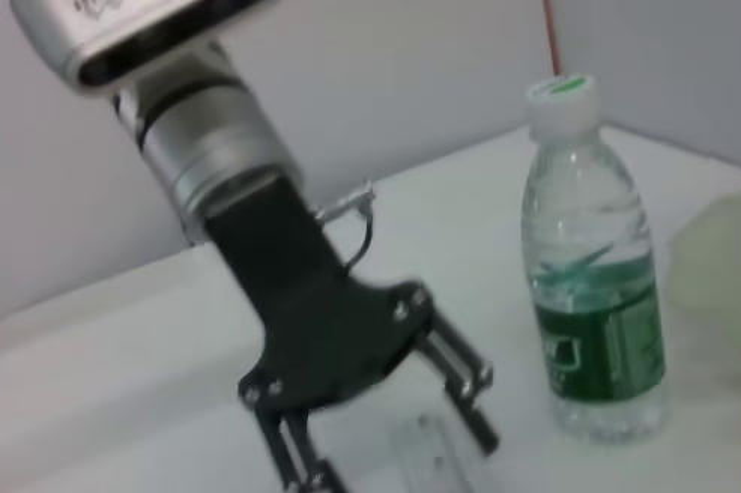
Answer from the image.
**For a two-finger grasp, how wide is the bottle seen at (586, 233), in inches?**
roughly 2.2in

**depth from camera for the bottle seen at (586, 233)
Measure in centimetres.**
roughly 40.0cm

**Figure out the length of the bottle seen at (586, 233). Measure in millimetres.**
roughly 177mm

